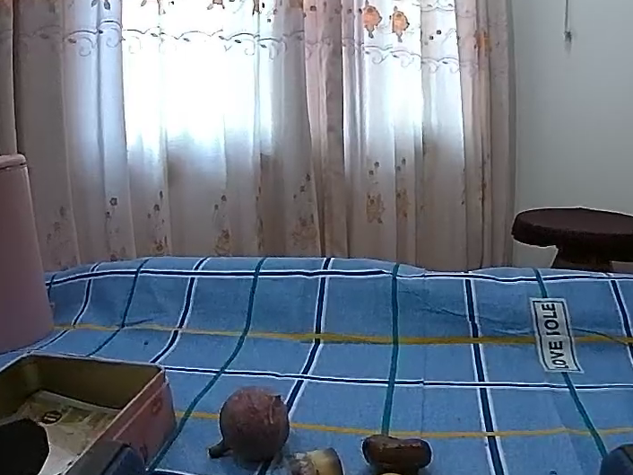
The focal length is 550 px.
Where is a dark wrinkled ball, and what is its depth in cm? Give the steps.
Location: (252, 417)
Opposite edges: (220, 425), (289, 425)
Span in the image = 289 - 220 = 69 px
Actual span ≈ 4.5 cm
Depth = focal length × actual span / span in the image = 550 × 4.5 / 69 = 35.9 cm
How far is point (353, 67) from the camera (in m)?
1.73
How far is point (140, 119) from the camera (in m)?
1.24
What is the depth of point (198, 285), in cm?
60.2
